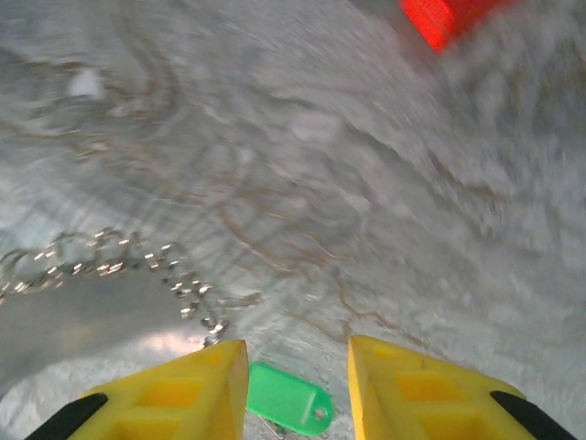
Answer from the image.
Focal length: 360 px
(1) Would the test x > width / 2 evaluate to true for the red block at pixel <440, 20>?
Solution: Yes
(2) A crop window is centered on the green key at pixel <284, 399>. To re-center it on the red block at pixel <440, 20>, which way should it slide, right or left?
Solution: Right
